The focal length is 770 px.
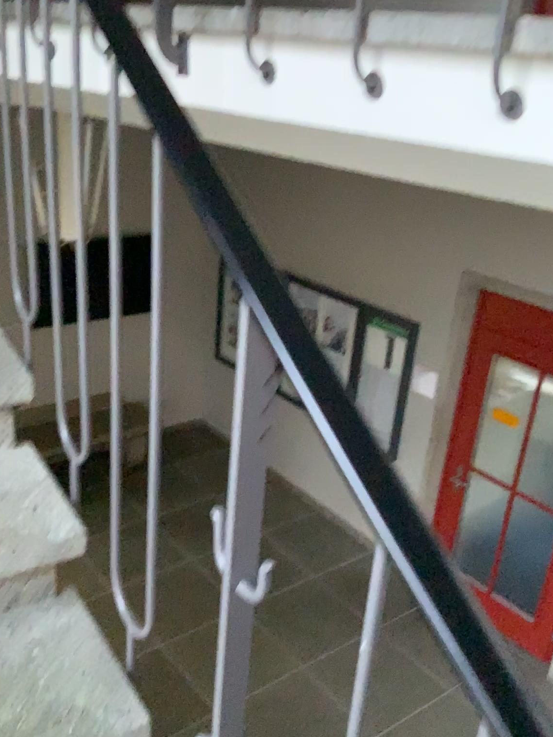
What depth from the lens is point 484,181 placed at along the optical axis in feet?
4.83

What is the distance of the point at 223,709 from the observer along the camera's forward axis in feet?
3.39

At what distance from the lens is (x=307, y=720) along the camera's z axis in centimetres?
458

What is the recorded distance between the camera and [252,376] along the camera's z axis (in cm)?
80

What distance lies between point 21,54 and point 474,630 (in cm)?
154

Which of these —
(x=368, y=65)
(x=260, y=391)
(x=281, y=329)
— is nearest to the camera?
(x=281, y=329)

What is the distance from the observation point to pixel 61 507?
4.64 feet

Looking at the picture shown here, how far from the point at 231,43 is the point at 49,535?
109 cm

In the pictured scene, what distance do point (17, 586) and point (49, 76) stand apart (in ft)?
3.89

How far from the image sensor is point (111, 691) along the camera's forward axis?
1.21m

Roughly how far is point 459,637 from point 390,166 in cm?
115

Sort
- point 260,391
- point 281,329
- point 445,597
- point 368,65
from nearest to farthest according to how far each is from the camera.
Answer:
point 445,597 < point 281,329 < point 260,391 < point 368,65

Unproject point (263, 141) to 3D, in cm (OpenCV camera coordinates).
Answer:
(-3, -52, 179)

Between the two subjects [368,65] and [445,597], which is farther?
[368,65]

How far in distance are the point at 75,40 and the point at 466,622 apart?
1.76m

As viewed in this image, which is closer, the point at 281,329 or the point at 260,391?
the point at 281,329

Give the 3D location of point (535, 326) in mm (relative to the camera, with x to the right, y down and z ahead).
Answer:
(1617, -264, 4879)

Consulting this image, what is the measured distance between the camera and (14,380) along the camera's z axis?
152 centimetres

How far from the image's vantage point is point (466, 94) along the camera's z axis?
4.31 feet

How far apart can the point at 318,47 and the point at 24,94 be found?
62cm

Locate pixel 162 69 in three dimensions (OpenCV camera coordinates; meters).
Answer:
(-0.27, -0.70, 1.81)

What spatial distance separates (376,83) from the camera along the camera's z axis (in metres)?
1.44
